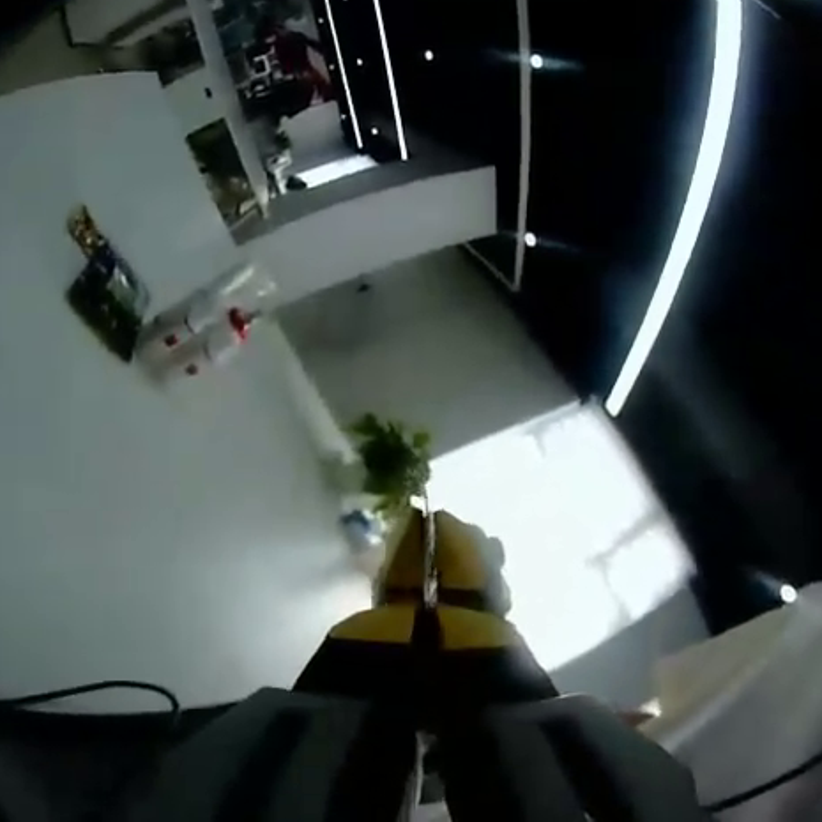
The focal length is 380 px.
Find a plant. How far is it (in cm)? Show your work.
Location: (391, 451)
Edge pixels: (389, 421), (389, 515)
Size in the image = 515 - 421 = 94 px
True size ≈ 32.3 cm
Depth = focal length * true size / size in the image = 380 * 32.3 / 94 = 130.6 cm
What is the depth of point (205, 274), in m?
0.637
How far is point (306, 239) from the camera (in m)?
2.400
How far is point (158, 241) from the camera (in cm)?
43.5
